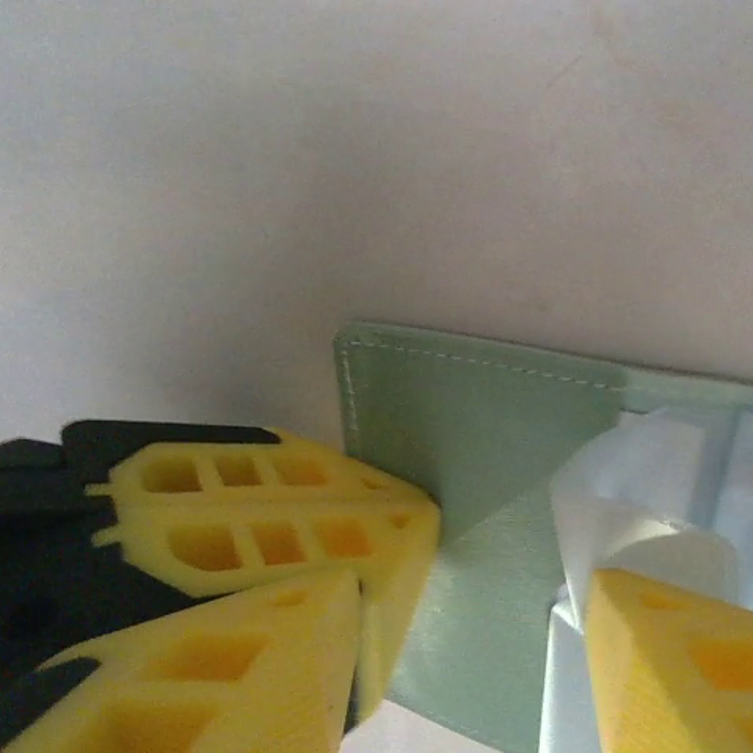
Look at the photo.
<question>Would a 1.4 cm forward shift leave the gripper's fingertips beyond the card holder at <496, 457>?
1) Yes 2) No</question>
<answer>2</answer>
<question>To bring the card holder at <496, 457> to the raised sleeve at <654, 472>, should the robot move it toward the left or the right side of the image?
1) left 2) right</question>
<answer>2</answer>
